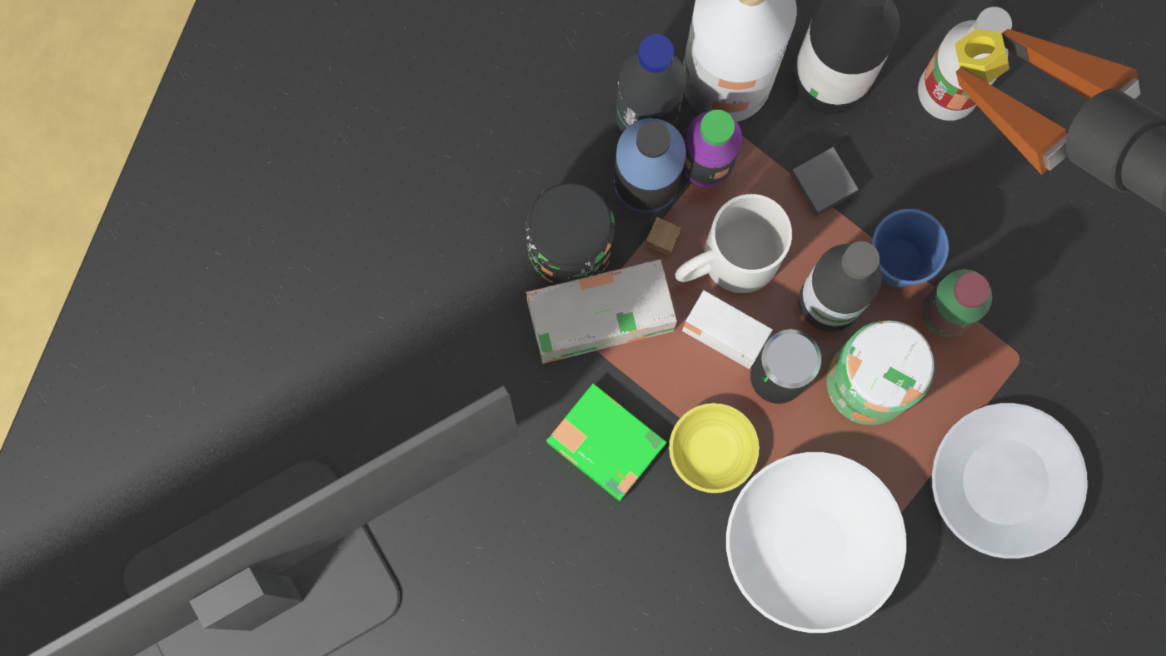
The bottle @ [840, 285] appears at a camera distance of 6 ft.
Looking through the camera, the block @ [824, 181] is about 7 ft away.
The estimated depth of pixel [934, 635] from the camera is 7 ft.
